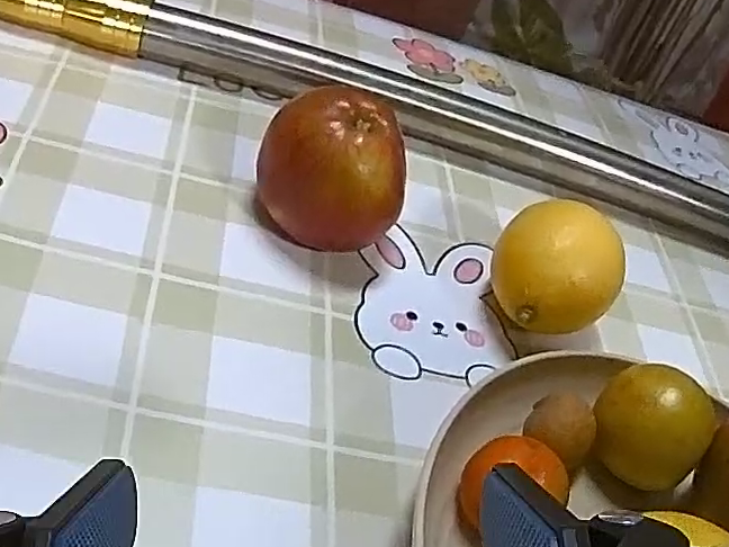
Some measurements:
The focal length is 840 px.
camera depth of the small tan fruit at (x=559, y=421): 0.279 meters.
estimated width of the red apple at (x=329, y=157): 0.058 meters.
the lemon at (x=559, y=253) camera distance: 0.319 meters.
